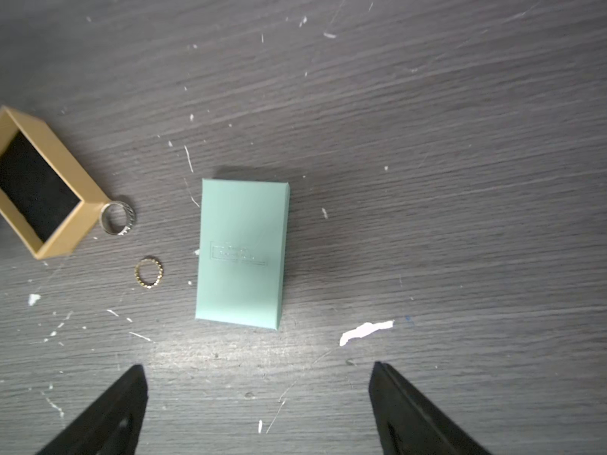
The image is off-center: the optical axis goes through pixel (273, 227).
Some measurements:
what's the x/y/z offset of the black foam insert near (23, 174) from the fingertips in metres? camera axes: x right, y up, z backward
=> (-0.174, 0.087, -0.086)
